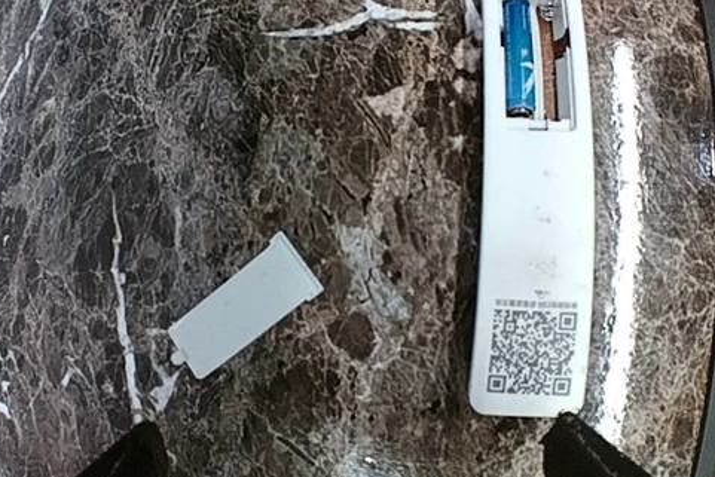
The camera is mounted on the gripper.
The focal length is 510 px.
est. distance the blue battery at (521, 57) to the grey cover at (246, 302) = 0.129 m.
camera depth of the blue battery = 0.159 m.
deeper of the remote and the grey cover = The grey cover.
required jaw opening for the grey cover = 0.023 m.
